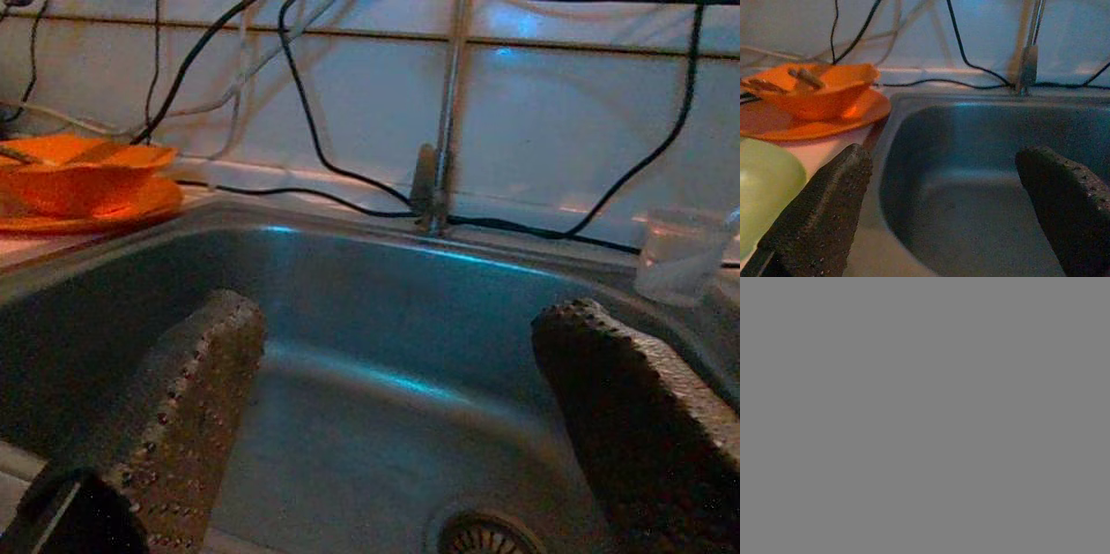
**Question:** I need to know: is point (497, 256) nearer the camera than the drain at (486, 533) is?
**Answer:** no

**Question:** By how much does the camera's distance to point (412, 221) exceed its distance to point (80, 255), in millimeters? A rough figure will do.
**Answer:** The depth offset of point (412, 221) relative to point (80, 255) is 146 mm.

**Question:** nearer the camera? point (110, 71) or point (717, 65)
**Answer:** Of point (717, 65) and point (110, 71), the one nearer the lens is point (717, 65).

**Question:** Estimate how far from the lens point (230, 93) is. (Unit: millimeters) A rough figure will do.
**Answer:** Measured from the camera, point (230, 93) is 549 mm away.

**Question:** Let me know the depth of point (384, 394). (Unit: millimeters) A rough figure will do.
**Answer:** The camera sees point (384, 394) at a depth of 489 mm.

